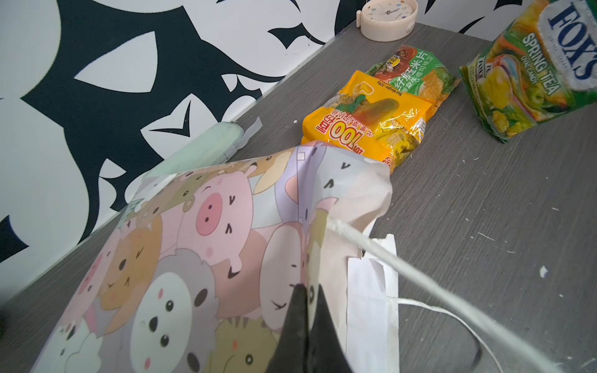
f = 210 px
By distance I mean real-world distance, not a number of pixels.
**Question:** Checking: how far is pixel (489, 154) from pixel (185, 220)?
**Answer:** 398 mm

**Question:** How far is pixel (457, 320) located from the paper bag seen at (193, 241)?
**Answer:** 271 mm

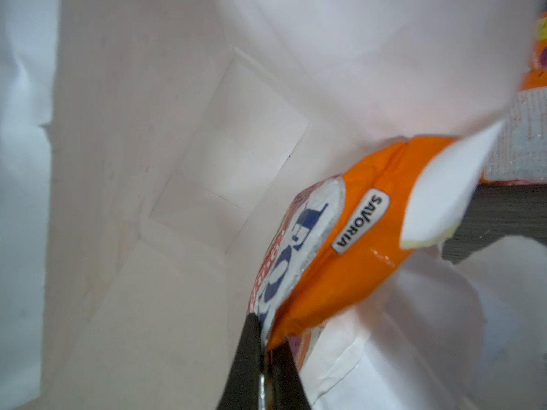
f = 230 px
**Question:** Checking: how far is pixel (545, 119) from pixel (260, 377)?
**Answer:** 223 mm

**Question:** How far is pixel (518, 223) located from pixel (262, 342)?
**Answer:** 206 mm

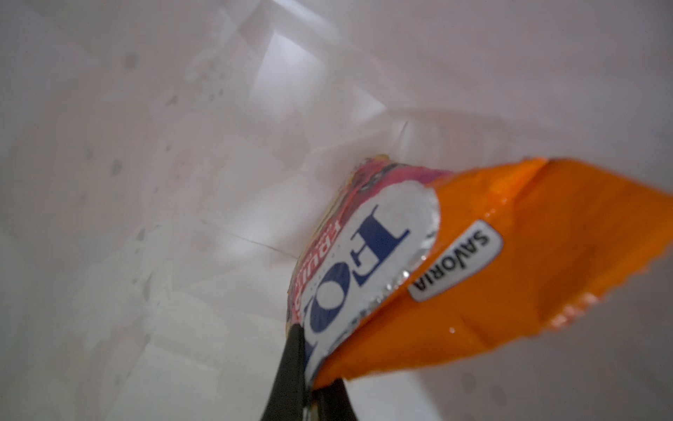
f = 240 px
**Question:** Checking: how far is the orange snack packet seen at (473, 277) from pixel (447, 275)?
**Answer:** 6 mm

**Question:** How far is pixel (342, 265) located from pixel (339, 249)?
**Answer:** 7 mm

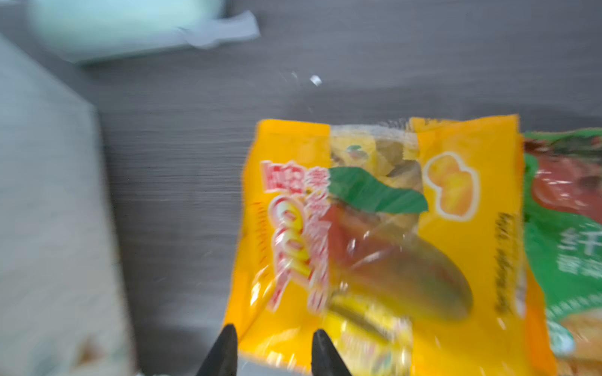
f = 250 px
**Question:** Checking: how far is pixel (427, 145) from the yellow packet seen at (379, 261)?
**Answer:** 65 mm

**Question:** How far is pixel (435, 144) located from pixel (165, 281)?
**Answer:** 212 mm

